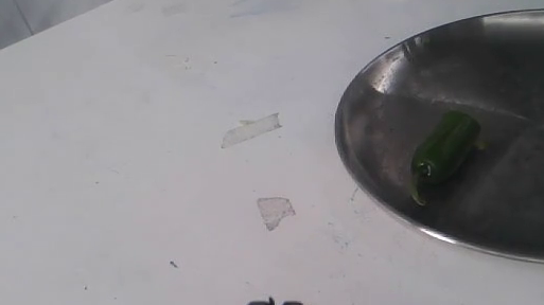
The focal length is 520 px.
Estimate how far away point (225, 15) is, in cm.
59.8
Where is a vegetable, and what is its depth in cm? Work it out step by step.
Location: (444, 148)
Edges: (412, 188), (471, 117)
Apparent span = √((471 − 412)² + (188 − 117)²) = 92 px
True span ≈ 5.9 cm
Distance from the camera = focal length × true span / apparent span = 520 × 5.9 / 92 = 33.3 cm
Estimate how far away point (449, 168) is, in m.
0.304
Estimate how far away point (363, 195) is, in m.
0.323
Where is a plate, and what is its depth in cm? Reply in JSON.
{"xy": [354, 173], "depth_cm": 32.8}
